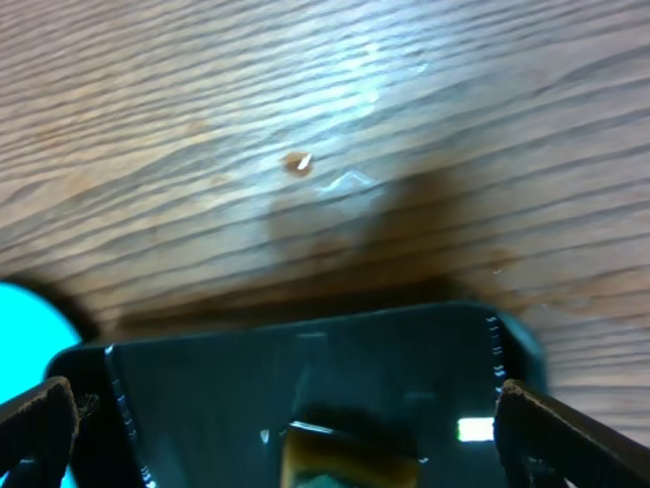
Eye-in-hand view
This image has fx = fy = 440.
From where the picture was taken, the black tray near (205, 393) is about 20.1 centimetres away.
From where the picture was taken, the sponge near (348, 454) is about 18.7 centimetres away.
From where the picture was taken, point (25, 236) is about 20.2 centimetres away.
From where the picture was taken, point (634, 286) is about 16.9 centimetres away.
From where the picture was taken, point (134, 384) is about 20.3 centimetres away.
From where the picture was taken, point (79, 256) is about 20.0 centimetres away.
